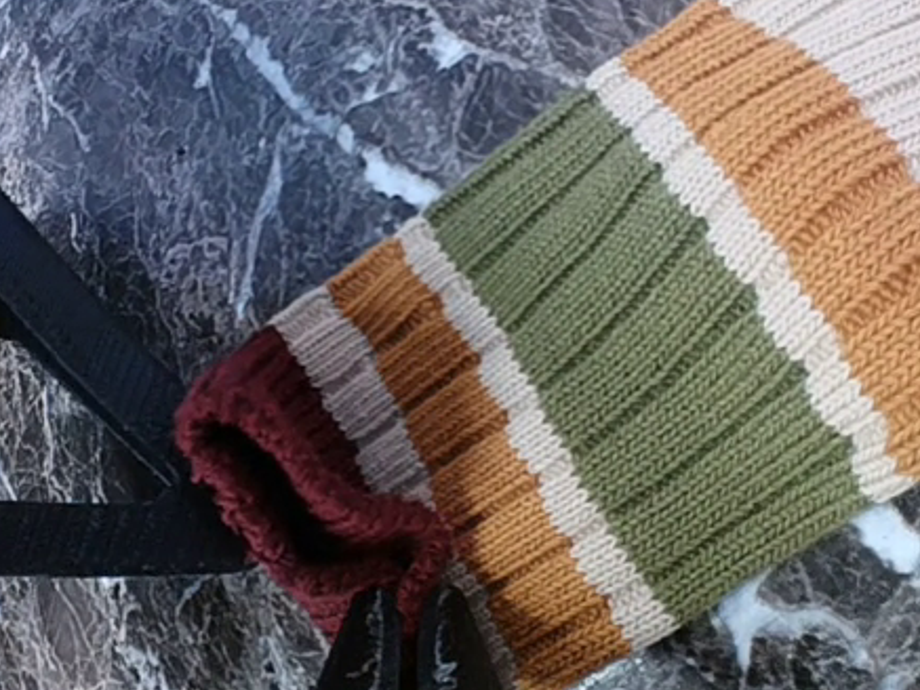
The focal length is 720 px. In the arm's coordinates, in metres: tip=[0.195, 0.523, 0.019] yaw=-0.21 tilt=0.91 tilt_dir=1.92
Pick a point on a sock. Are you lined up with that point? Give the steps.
Sock: at (786, 261)
Where the gripper would land, going straight down: (409, 617)
Error right in the picture ≈ 0.054 m
Error up in the picture ≈ 0.043 m
Picture right, in the arm's axes = (cos(yaw), sin(yaw)) = (cos(-0.21), sin(-0.21)) = (0.978, -0.208)
Picture up, in the arm's axes = (-sin(yaw), cos(yaw)) = (0.208, 0.978)
Move = error right · picture right + error up · picture up = 0.054 · (0.978, -0.208) + 0.043 · (0.208, 0.978) = (0.062, 0.031) m
Goal = tip + move = (0.195, 0.523) + (0.062, 0.031) = (0.257, 0.554) m
Distance to move = √(0.062² + 0.031²) = 0.069 m
Lined up (within 0.02 m)? 0.069 ≥ 0.02, so no
